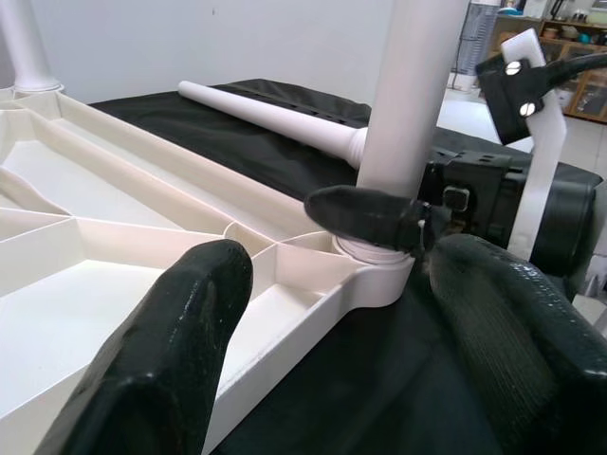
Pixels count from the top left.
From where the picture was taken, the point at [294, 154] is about 46.4 cm away.
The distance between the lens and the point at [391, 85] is 21.4 cm.
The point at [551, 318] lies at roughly 6.2 cm from the camera.
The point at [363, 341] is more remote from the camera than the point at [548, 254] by 5.6 cm.
